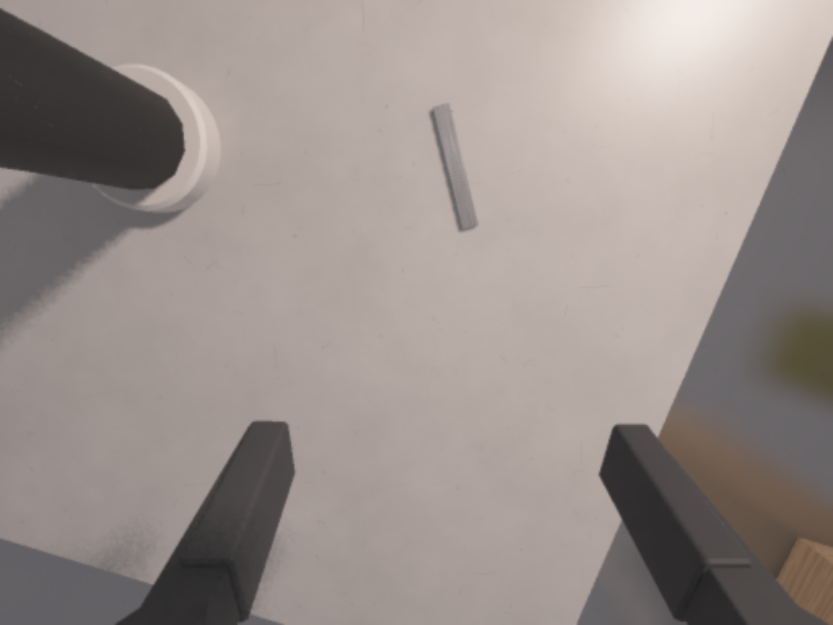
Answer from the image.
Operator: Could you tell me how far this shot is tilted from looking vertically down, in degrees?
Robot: 9
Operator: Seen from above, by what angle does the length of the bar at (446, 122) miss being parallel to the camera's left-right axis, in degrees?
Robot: 75
